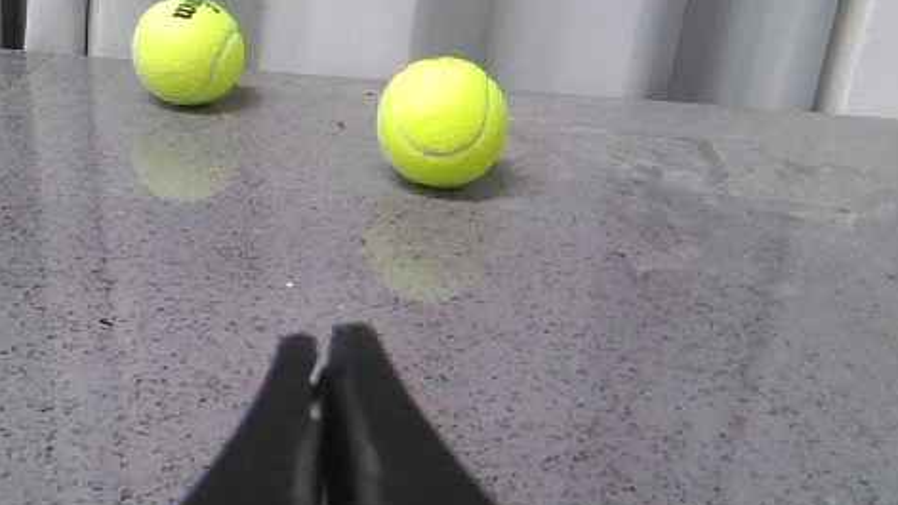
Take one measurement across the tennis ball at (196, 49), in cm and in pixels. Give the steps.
True span ≈ 6.7 cm
Edges: (132, 49), (244, 49)
Span in the image = 244 − 132 = 112 px
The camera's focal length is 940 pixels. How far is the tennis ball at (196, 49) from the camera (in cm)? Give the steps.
Distance from the camera = focal length × true span / span in the image = 940 × 6.7 / 112 = 56.2 cm
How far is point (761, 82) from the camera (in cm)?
68.5
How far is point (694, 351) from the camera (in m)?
0.350
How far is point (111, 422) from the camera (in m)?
0.280
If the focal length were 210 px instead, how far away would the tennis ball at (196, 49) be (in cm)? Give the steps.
Distance from the camera = focal length × true span / span in the image = 210 × 6.7 / 112 = 12.6 cm
